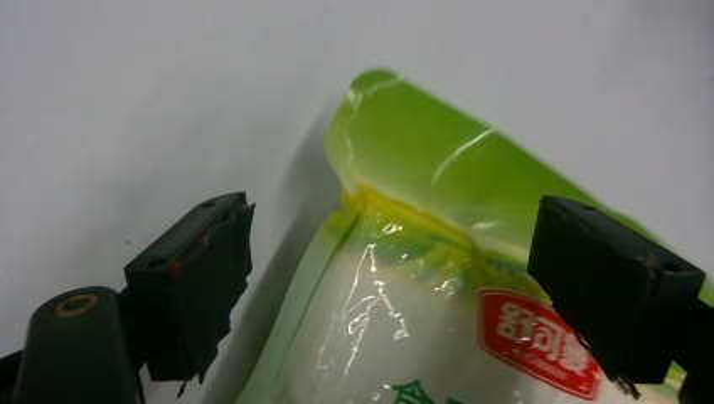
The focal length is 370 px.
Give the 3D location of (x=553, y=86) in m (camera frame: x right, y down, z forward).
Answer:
(0.091, -0.054, 0.169)

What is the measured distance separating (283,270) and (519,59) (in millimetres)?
144

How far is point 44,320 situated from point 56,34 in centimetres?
14.1

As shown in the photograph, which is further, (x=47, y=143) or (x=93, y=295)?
(x=47, y=143)

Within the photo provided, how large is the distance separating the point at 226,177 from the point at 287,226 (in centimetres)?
2.9

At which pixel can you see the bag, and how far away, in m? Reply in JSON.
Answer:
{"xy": [421, 278], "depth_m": 0.096}

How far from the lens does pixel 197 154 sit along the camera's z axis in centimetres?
13.4

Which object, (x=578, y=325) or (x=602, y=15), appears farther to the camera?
(x=602, y=15)

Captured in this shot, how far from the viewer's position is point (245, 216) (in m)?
0.092

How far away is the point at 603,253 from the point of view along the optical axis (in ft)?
0.236

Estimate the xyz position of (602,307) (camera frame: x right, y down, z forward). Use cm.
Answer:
(4.9, 2.1, 7.3)

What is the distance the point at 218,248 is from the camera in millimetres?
78

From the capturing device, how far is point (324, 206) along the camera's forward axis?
134 mm

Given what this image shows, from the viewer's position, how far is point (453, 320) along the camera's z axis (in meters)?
0.093

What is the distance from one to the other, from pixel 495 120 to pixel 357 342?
0.376 feet

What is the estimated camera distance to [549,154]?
15.5cm

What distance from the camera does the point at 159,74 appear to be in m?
0.144

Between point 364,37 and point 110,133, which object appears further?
point 364,37
